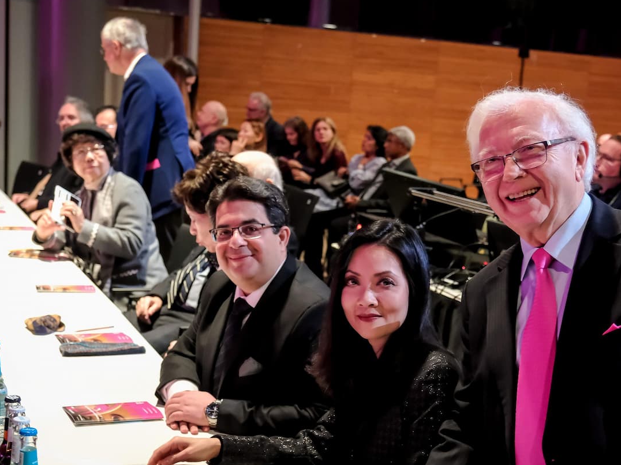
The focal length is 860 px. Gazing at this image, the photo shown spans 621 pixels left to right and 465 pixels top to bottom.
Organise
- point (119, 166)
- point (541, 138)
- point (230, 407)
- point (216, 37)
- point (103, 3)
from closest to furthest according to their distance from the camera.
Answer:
1. point (541, 138)
2. point (230, 407)
3. point (119, 166)
4. point (103, 3)
5. point (216, 37)

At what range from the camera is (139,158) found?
4.84 m

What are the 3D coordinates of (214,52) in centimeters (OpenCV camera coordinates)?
(-105, -198, 953)

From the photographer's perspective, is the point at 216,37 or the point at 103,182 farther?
the point at 216,37

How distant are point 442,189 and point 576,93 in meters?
7.16

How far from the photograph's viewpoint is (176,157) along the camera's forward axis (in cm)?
499

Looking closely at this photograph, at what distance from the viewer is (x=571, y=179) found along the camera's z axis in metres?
1.43

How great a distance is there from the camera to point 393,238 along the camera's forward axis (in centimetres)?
197

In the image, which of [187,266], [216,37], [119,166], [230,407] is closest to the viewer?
[230,407]

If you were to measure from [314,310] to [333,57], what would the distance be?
320 inches

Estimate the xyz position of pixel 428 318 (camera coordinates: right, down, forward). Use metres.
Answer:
(0.27, 0.20, 1.99)

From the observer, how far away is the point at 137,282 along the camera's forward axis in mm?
4088

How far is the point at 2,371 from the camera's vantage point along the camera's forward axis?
237 centimetres

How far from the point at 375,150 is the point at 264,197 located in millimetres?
5325

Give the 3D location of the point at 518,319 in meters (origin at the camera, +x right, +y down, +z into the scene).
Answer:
(0.37, 0.16, 1.53)

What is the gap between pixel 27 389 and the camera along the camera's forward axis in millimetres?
2252

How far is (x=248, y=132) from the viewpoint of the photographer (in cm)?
698

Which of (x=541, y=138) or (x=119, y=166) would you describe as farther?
(x=119, y=166)

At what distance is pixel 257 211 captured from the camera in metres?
2.36

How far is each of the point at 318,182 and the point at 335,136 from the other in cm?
62

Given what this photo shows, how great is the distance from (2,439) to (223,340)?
29.9 inches

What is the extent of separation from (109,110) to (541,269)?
544 centimetres

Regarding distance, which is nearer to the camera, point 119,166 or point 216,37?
point 119,166
